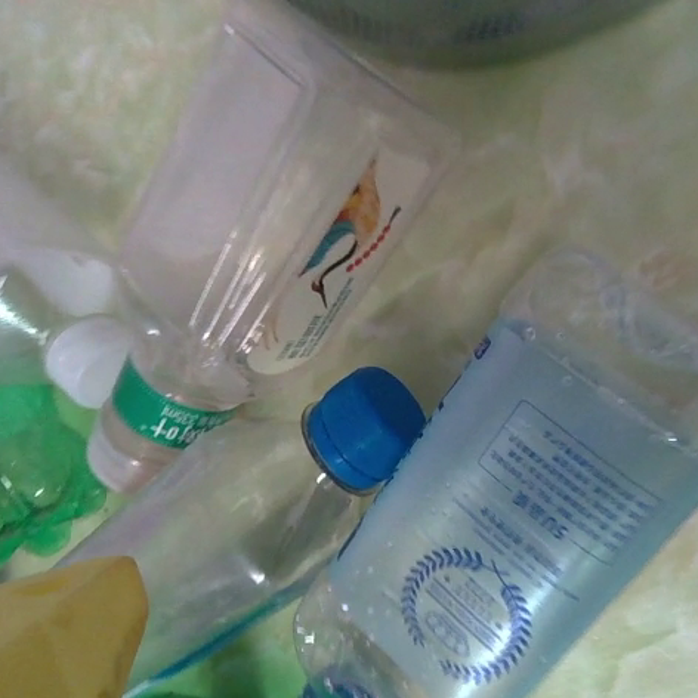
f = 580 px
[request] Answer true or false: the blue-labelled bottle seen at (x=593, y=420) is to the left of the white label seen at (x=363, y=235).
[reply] False.
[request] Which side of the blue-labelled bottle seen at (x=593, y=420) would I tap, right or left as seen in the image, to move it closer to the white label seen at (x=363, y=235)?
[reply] Right.
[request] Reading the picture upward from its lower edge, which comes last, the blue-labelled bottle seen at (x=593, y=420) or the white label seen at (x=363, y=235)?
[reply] The white label.
